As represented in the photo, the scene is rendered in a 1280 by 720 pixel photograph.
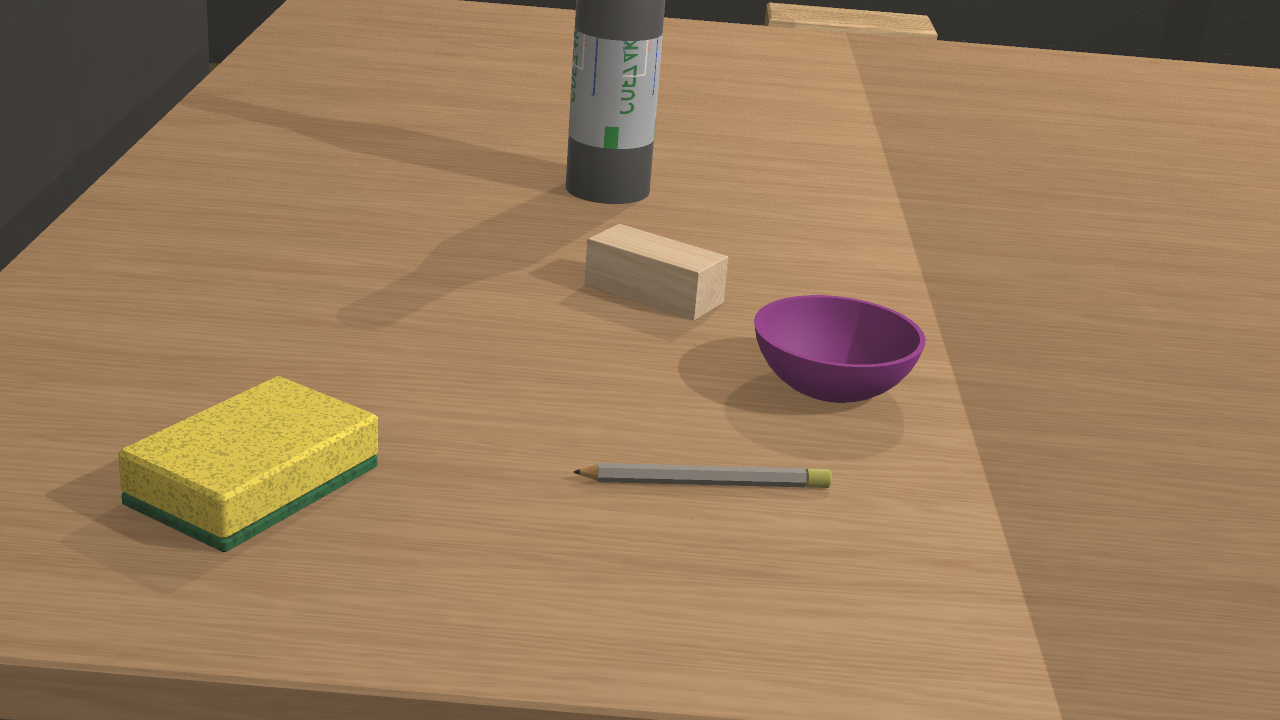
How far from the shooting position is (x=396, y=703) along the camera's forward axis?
61.3cm

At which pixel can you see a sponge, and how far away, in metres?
(248,462), 0.703 metres

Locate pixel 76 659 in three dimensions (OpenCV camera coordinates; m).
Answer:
(-0.216, 0.115, 0.615)

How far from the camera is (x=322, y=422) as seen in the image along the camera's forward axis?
0.741 meters

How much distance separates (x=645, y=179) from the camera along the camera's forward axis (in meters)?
1.124

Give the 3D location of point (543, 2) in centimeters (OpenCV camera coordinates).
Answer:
(-23.3, -86.4, 388.7)

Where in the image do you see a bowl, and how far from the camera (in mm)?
(837,342), 905 mm

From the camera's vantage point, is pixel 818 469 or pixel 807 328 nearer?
pixel 818 469

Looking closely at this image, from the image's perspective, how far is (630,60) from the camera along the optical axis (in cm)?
107.3

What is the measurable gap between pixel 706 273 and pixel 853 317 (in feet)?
0.305

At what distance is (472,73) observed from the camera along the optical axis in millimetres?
1385

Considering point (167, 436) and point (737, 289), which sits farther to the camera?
point (737, 289)

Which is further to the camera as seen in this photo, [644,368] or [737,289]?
[737,289]

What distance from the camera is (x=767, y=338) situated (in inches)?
33.40

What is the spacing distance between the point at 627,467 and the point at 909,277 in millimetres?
340

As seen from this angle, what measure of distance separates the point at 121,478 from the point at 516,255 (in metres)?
0.363

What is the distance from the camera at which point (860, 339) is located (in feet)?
2.961

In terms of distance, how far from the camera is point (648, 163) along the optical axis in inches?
44.14

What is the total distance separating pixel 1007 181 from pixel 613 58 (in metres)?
0.342
